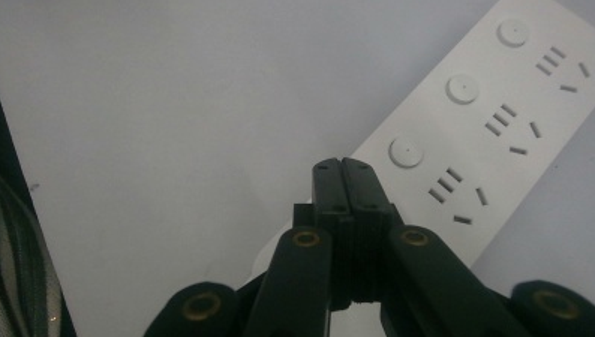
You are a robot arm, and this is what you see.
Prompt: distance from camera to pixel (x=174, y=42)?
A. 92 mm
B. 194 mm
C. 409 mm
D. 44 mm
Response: B

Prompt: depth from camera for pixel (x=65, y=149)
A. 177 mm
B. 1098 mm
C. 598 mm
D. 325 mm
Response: A

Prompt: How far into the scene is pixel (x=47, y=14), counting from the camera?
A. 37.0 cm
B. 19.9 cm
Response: B

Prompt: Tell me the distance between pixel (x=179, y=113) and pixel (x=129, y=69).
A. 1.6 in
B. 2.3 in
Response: A

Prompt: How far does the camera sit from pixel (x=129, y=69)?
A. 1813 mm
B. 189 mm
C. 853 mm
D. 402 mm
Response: B

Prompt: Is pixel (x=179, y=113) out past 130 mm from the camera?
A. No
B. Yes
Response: B

